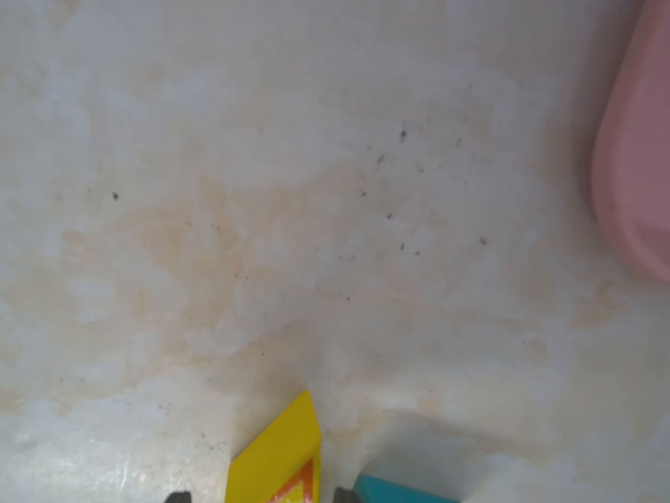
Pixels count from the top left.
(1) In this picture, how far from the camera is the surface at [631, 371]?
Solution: 134 mm.
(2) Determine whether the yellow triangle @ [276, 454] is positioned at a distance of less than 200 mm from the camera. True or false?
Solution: True.
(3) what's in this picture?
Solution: a pale, mottled surface dotted with dark specks, with a pink rounded object at the right edge and yellow-and-red and teal objects at the bottom.
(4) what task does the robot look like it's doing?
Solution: possibly picking up or sorting small objects
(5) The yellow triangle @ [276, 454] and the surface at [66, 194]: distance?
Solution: 95 mm.
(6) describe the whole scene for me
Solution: the camera looks down at a cream and grey mottled surface with small dark specks scattered over it. part of a smooth pink object with a rounded corner shows on the right. at the bottom there's an angular yellow object with a red patch, a bit of something teal next to it, and small dark tips that are probably the gripper.
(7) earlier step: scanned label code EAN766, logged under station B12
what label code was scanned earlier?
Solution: the scanned label code was EAN766.
